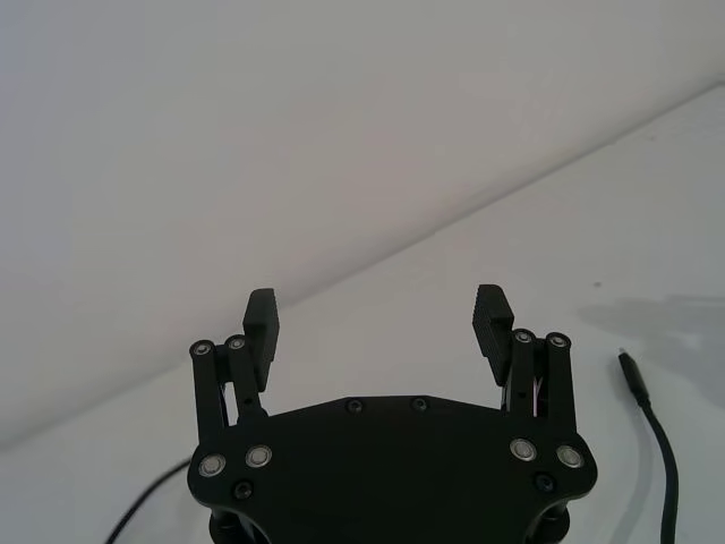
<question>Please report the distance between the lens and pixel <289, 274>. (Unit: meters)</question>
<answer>0.459 m.</answer>
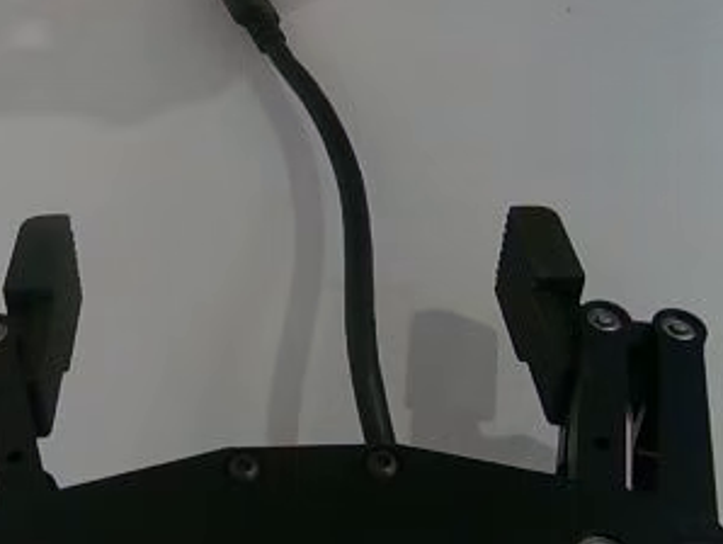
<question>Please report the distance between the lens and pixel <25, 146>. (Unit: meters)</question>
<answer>0.235 m.</answer>
